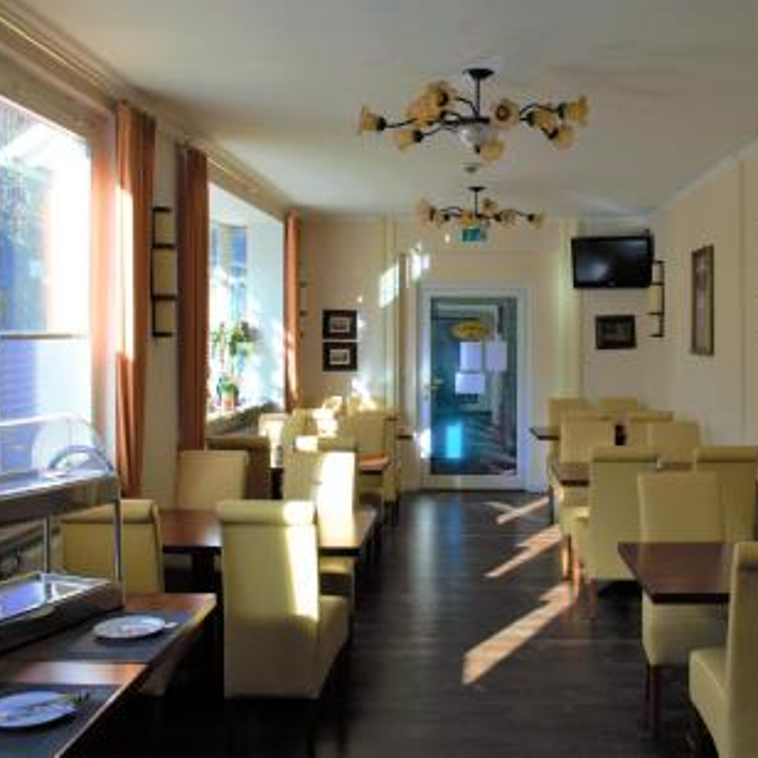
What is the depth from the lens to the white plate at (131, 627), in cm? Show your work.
Opposite edges: (92, 631), (171, 624)
Physical size across the view ≈ 22.2 cm
Size in the image = √((171 - 92)² + (631 - 624)²) = 79 px
Focal length ≈ 870 px
Distance = focal length × physical size / size in the image = 870 × 22.2 / 79 = 244.5 cm
